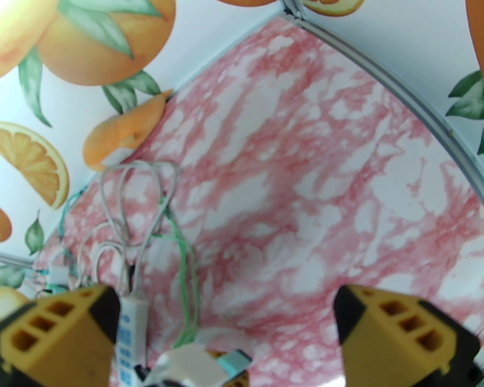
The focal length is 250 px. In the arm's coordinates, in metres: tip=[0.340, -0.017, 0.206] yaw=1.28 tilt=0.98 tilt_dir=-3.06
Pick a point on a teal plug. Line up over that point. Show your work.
Teal plug: pixel (235, 361)
Going straight down, the gripper lands at: (317, 288)
Gap right in the picture ~ -0.072 m
Gap up in the picture ~ -0.073 m
Picture right, in the arm's axes = (cos(yaw), sin(yaw)) = (cos(1.28), sin(1.28)) = (0.287, 0.958)
Picture up, in the arm's axes = (-sin(yaw), cos(yaw)) = (-0.958, 0.287)
Move = gap right * picture right + gap up * picture up = -0.072 * (0.287, 0.958) + (-0.073) * (-0.958, 0.287) = (0.049, -0.090) m
Goal = tip + move = (0.340, -0.017) + (0.049, -0.090) = (0.389, -0.107) m
Distance to move = sqrt(0.049**2 + (-0.090)**2) = 0.102 m
Lined up to begin with (within 0.02 m)? 0.102 >= 0.02, so no
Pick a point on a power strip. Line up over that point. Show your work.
Power strip: pixel (130, 332)
Going straight down, the gripper lands at: (317, 288)
Gap right in the picture ~ -0.282 m
Gap up in the picture ~ -0.079 m
Picture right, in the arm's axes = (cos(yaw), sin(yaw)) = (cos(1.28), sin(1.28)) = (0.287, 0.958)
Picture up, in the arm's axes = (-sin(yaw), cos(yaw)) = (-0.958, 0.287)
Move = gap right * picture right + gap up * picture up = -0.282 * (0.287, 0.958) + (-0.079) * (-0.958, 0.287) = (-0.005, -0.293) m
Goal = tip + move = (0.340, -0.017) + (-0.005, -0.293) = (0.335, -0.310) m
Distance to move = sqrt((-0.005)**2 + (-0.293)**2) = 0.293 m
Lined up to begin with (within 0.02 m)? 0.293 >= 0.02, so no
